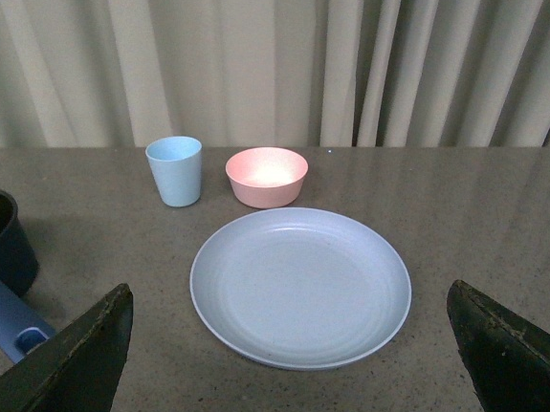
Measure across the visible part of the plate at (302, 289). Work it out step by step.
Actual size ≈ 21.4 cm
Edges: (190, 288), (410, 288)
Size in the image = 410 − 190 = 220 px
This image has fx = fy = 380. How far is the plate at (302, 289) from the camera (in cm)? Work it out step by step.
Distance = focal length × actual size ÷ size in the image = 380 × 21.4 ÷ 220 = 37.0 cm
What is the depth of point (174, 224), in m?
0.512
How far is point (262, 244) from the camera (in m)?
0.458
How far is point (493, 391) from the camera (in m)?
0.083
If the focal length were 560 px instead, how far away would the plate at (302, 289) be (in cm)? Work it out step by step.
Distance = focal length × actual size ÷ size in the image = 560 × 21.4 ÷ 220 = 54.5 cm
